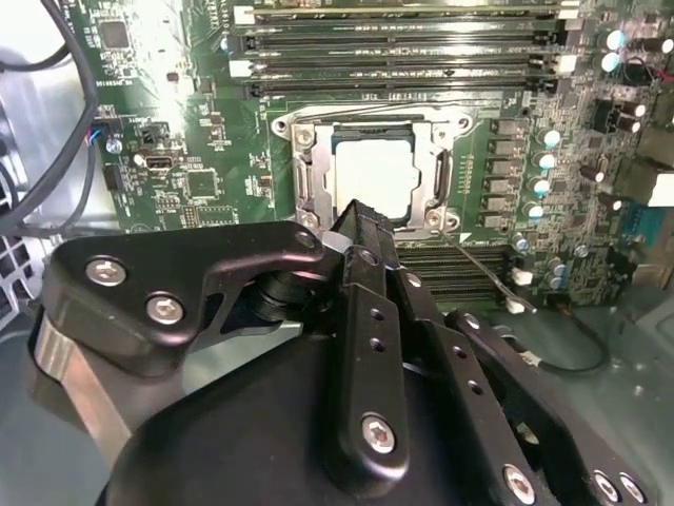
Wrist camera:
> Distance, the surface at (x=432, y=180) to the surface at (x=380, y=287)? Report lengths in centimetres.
12.7 cm
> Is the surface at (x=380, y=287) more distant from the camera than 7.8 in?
no
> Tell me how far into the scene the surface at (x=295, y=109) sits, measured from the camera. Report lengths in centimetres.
21.3 cm
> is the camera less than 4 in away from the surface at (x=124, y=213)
no
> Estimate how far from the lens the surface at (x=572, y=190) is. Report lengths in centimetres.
23.7 cm
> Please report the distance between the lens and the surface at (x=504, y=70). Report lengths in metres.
0.205 m
